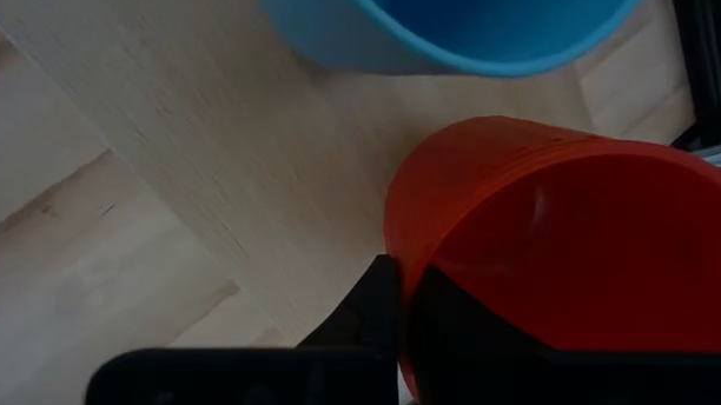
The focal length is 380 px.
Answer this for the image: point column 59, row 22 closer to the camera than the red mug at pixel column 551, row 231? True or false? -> true
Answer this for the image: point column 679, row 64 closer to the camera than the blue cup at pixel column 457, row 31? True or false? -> false
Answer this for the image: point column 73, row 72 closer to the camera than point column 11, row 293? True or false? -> true
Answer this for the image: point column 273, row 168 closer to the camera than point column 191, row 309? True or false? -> true
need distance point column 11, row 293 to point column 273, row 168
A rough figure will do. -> 24 cm
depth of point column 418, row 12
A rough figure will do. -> 14 cm
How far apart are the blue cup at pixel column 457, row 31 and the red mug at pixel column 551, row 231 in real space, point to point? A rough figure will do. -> 9 cm
